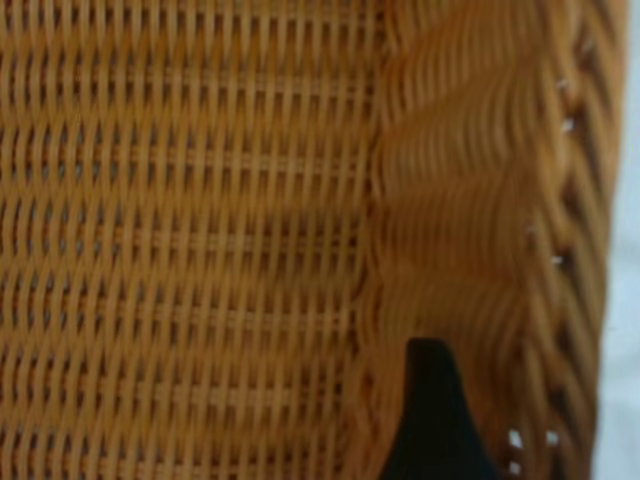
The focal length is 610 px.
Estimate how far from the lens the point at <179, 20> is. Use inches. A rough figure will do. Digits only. 9
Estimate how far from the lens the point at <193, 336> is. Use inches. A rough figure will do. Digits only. 9
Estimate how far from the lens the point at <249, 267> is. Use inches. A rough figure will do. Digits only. 9
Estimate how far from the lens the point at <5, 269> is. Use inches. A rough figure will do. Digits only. 9
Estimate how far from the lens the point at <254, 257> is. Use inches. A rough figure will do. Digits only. 9
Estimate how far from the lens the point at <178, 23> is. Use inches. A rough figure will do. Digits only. 9
